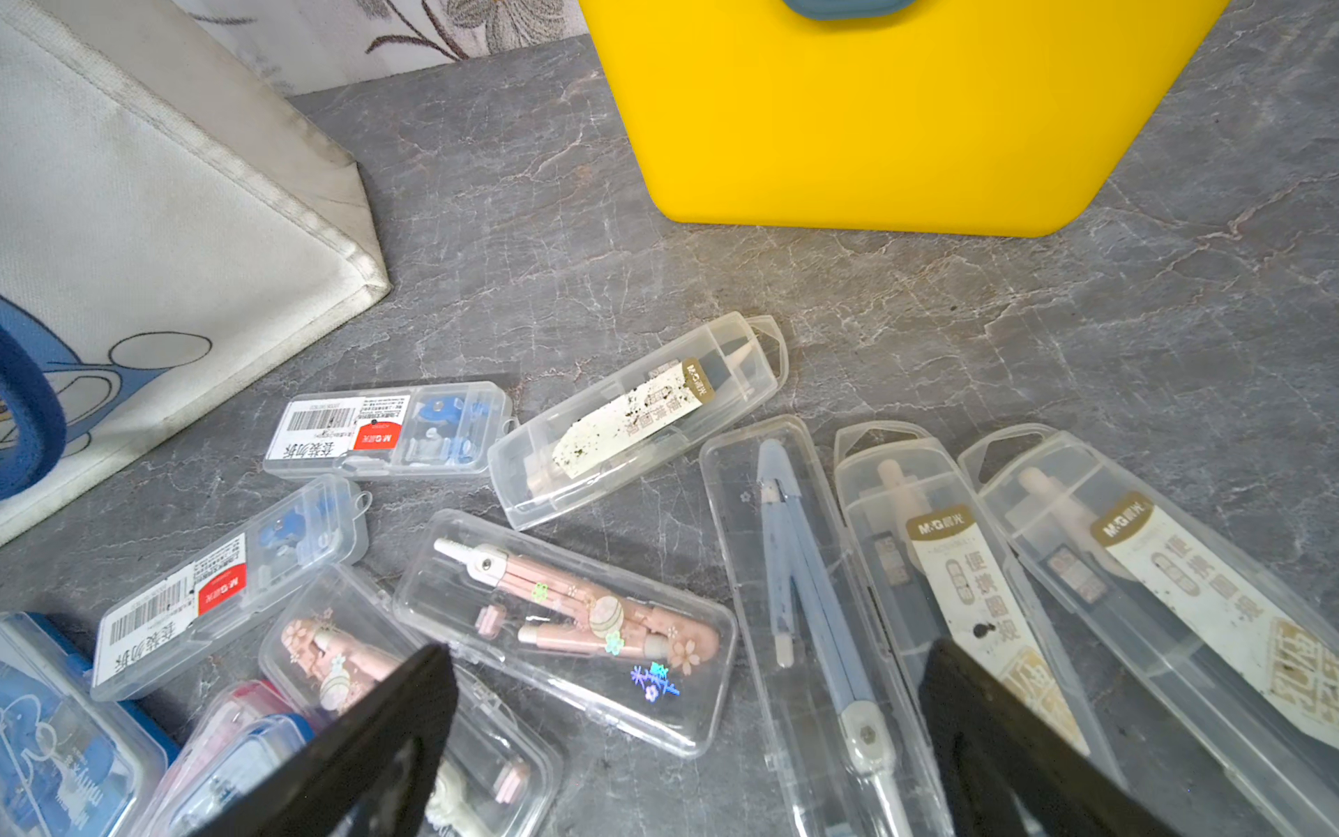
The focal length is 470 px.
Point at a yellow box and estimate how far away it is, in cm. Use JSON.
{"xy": [950, 114], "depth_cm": 16.9}
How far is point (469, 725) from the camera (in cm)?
17.9
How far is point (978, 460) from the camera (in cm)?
17.9
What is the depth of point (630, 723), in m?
0.170
